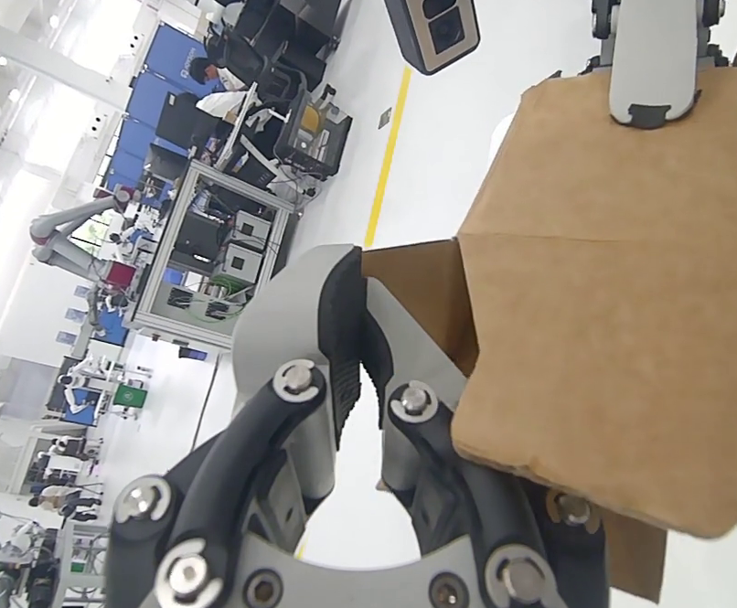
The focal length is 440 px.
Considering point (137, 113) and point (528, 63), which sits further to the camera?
point (137, 113)

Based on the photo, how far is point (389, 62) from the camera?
2.889m

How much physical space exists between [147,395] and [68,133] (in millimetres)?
4758

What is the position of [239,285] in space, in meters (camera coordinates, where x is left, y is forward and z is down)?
(0.943, 3.160, -0.133)

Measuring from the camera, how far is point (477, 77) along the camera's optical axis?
6.604 feet

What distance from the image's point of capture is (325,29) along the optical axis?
3.946 metres

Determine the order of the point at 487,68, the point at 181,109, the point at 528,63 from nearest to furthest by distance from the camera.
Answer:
1. the point at 528,63
2. the point at 487,68
3. the point at 181,109

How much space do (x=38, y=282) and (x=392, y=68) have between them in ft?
23.008

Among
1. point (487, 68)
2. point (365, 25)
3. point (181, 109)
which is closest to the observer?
point (487, 68)

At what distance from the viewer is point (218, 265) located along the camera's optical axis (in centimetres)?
317.7

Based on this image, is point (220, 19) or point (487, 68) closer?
point (487, 68)

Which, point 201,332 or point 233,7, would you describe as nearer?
point 201,332

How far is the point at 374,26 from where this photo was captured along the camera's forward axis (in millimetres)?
3368

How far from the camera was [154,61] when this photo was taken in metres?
6.695

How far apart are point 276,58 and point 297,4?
1.762ft

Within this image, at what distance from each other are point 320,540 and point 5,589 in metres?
2.497

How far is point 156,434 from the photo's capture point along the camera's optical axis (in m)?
5.307

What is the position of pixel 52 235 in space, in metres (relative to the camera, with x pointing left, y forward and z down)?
(2.152, 2.837, -0.464)

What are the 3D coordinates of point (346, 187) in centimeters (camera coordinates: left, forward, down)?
(14.6, 283.8, -76.1)

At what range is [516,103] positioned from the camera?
174.5cm

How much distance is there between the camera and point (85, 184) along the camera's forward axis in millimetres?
7403

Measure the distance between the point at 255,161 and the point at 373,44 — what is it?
1276 millimetres

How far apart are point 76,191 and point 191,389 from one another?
5204mm
